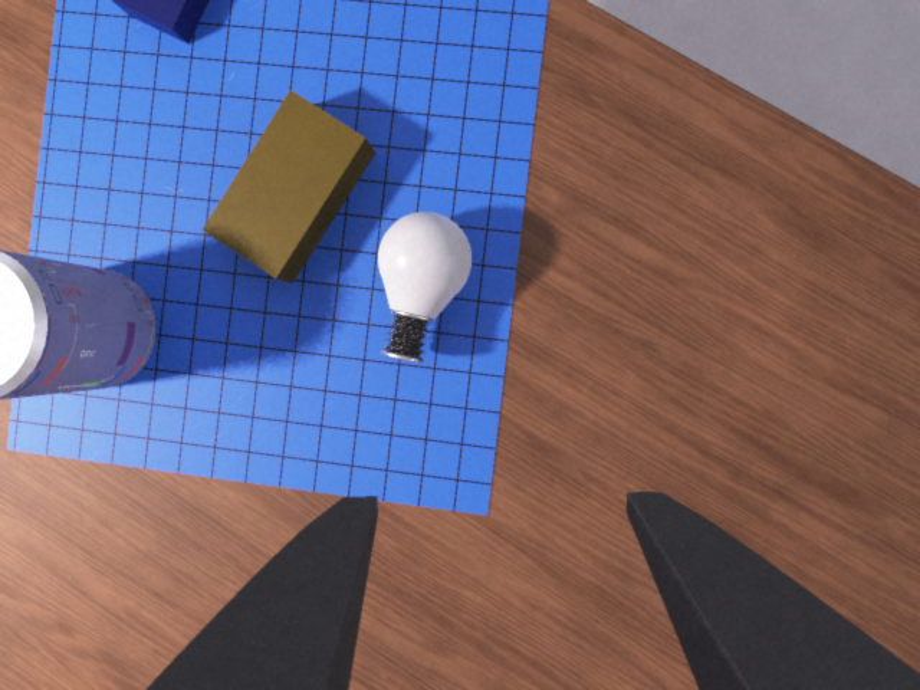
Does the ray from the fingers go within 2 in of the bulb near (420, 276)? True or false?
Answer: true
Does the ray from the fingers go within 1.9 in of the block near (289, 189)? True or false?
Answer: false
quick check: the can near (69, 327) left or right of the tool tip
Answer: Hmm, left.
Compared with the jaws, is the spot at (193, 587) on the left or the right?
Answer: I'm going with left.
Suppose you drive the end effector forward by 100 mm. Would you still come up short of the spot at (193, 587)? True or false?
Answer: true
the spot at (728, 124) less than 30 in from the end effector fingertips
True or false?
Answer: true
